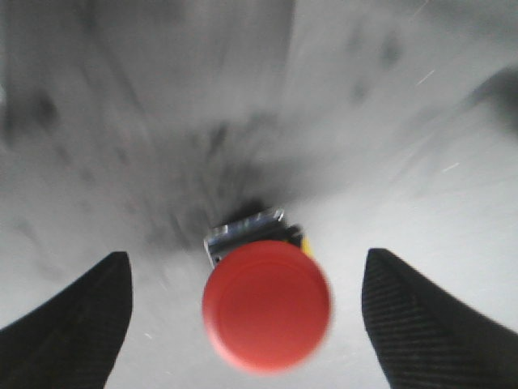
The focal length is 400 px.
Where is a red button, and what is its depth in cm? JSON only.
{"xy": [267, 300], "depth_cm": 11.1}
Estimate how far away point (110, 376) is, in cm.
19.1
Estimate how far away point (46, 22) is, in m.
0.180
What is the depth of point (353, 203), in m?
0.191
